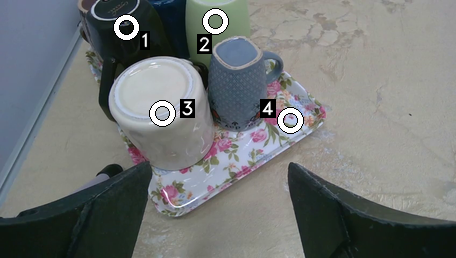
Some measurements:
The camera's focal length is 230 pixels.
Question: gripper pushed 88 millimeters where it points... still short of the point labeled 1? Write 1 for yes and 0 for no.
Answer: 1

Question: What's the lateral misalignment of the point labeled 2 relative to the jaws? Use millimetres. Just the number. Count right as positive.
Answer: -8

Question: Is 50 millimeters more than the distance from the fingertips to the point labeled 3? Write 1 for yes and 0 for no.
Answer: 0

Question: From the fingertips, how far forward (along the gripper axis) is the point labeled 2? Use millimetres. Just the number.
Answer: 164

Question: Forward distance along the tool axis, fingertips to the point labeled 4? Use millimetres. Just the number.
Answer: 112

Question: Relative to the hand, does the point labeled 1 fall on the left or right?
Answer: left

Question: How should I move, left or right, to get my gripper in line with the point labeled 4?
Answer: right

